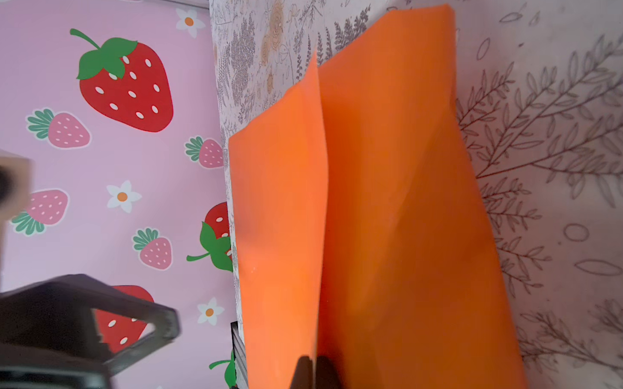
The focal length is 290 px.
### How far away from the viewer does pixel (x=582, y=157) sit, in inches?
Around 3.6 inches.

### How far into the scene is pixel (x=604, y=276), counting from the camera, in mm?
Around 88 millimetres.

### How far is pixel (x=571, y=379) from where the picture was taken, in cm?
Around 9.6 centimetres.

